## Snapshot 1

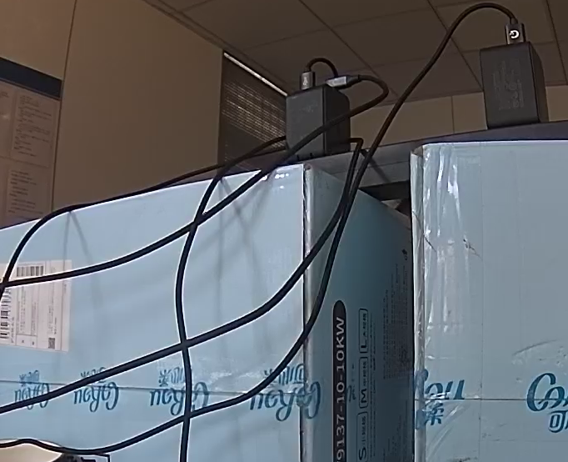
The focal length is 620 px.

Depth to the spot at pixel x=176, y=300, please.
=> 14.9 inches
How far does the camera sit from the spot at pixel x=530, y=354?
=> 11.3 inches
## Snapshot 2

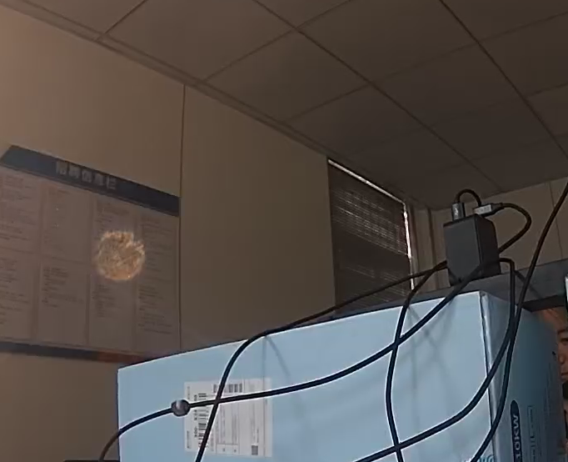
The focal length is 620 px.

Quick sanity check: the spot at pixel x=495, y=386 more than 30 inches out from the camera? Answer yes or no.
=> No
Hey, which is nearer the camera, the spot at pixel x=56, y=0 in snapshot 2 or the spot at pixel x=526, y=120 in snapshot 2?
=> The spot at pixel x=56, y=0 in snapshot 2
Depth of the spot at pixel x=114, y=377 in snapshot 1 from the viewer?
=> 16.6 inches
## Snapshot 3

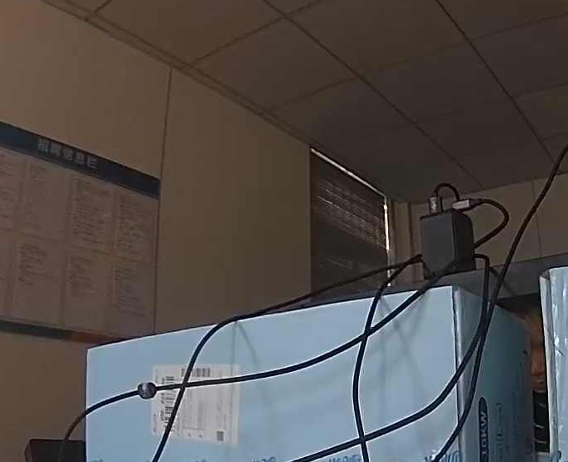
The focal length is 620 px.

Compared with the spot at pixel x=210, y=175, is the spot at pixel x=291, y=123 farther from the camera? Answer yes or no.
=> Yes
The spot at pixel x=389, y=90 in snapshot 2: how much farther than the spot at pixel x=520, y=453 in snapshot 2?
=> 102.6 inches
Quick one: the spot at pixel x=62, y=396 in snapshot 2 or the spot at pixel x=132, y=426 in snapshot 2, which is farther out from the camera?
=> The spot at pixel x=62, y=396 in snapshot 2
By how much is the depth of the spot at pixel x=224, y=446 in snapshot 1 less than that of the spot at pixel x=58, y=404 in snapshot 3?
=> 66.6 inches
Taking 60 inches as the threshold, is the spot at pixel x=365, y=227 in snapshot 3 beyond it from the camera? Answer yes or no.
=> Yes
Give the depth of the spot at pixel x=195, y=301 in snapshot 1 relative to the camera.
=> 15.2 inches
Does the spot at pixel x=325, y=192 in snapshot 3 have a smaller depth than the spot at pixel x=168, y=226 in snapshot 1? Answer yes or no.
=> No
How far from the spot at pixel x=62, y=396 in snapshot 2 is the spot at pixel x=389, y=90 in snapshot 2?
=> 80.9 inches
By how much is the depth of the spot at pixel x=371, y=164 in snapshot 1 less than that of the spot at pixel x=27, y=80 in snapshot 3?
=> 72.2 inches
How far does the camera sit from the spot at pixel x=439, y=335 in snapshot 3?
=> 16.7 inches
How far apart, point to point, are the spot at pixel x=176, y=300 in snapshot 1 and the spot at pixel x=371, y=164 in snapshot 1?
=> 5.9 inches
